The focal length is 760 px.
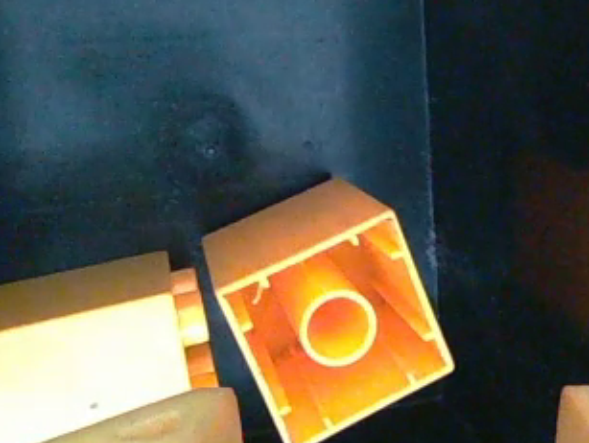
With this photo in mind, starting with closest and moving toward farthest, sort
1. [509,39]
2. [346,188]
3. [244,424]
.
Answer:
[509,39] → [346,188] → [244,424]

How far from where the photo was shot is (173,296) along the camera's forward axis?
0.440 ft

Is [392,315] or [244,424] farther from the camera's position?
[244,424]

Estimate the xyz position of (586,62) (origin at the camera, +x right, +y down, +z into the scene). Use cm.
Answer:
(4.2, -2.3, 10.4)

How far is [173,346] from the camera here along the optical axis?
13.5 cm

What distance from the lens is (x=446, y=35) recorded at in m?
0.153

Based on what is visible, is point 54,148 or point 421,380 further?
point 54,148

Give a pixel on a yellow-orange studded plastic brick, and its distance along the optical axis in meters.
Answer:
[327,315], 0.136 meters

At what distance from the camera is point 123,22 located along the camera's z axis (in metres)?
0.153

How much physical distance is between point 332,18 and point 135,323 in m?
0.075

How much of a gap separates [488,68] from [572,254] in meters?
0.040

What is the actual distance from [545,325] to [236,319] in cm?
5.2

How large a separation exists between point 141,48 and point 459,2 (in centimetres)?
6.5

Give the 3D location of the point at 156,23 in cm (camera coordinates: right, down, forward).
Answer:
(-2.8, -4.0, 15.4)

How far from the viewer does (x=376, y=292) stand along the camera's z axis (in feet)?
0.470

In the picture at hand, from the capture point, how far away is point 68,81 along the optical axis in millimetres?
154

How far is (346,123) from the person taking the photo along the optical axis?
165 millimetres

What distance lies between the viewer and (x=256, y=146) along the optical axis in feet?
0.534
